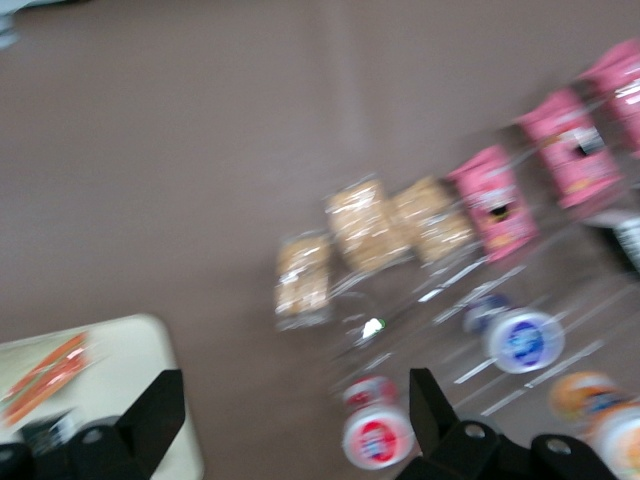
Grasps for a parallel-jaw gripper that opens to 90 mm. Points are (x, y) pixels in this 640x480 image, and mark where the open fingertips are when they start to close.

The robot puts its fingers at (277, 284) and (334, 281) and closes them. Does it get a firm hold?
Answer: Yes

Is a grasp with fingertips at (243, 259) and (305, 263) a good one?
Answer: No

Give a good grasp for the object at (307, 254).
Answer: [[273, 273], [337, 276]]

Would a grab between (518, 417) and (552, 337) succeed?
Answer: No

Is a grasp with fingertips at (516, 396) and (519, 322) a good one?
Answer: No

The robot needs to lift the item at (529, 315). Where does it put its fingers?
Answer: [[486, 365], [538, 301]]

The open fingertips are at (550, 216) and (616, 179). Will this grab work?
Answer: No

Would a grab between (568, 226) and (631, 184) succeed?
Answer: No

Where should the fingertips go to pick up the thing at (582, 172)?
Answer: [[531, 171], [592, 126]]

